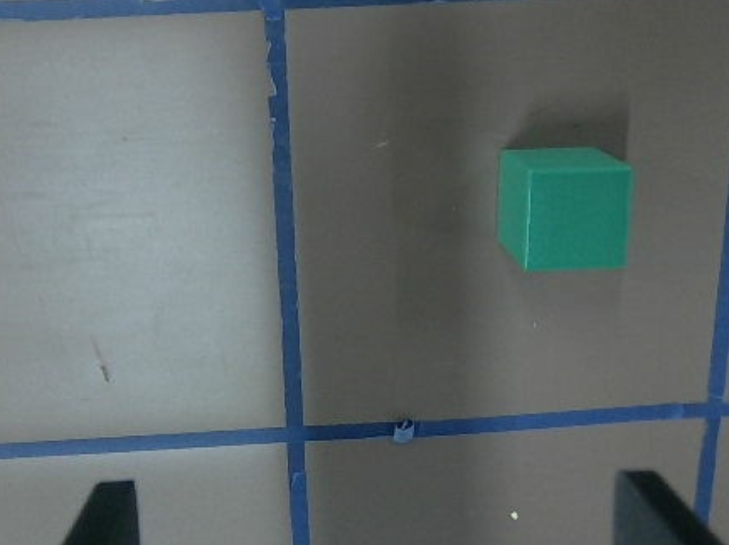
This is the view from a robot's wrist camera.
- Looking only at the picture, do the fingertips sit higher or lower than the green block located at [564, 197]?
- lower
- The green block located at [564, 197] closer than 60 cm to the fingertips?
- yes
